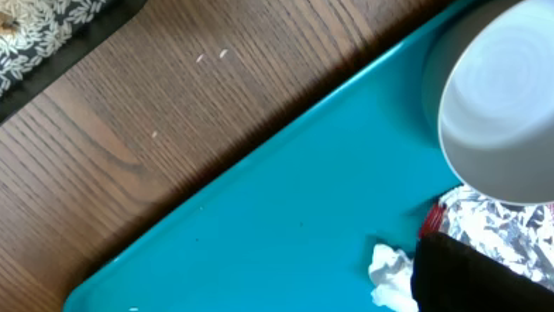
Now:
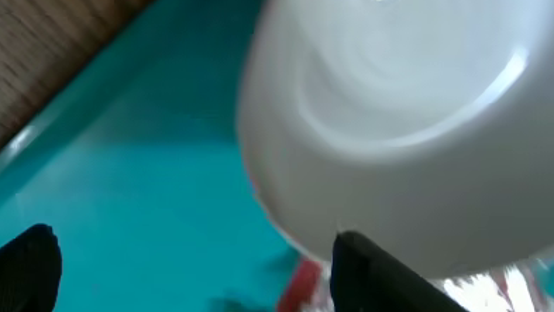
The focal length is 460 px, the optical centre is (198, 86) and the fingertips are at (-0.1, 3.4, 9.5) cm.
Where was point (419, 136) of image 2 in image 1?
[506, 134]
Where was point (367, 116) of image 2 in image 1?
[479, 122]
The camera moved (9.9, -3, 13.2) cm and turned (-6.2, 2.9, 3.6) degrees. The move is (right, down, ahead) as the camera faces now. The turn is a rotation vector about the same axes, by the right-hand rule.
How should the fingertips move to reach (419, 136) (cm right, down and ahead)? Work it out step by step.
In image 1: (506, 134)
Lens distortion: small
With the camera's turn undone = (506, 134) rotated by (6.2, -2.9, -3.6) degrees = (473, 65)
Shift in y = 65 - 136 = -71 px
Pixels from centre = 65 - 86 = -21 px
Depth = (focal length * move down - pixels from centre * move ahead) / shift = (460 * (-3) - (-21) * 13.2) / (-71) = (-1380 - (-277.2)) / (-71) = -1102.8 / (-71) = 15.5 cm
Right of the camera = (x - centre x) * depth / focal length = (419 - 198) * 15.5 / 460 = 7.4 cm
Down from the camera = (y - centre y) * depth / focal length = (136 - 86) * 15.5 / 460 = 1.7 cm
From the fingertips = (right, down, depth) - fingertips = (7.4, 1.7, 15.5) - (-0.1, 3.4, 9.5) = (7.5, -1.7, 6.0) cm
Would closing now pinch that exact spot? no
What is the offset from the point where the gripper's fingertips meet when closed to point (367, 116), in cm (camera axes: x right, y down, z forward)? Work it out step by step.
In image 1: (479, 122)
Lens distortion: too large to triangulate
Depth ~ 14.6 cm
Right of the camera = (x - centre x) * depth / focal length = (367 - 198) * 14.6 / 460 = 5.4 cm
Down from the camera = (y - centre y) * depth / focal length = (116 - 86) * 14.6 / 460 = 1.0 cm
From the fingertips = (right, down, depth) - fingertips = (5.4, 1.0, 14.6) - (-0.1, 3.4, 9.5) = (5.5, -2.4, 5.1) cm
Would closing now pinch that exact spot? no
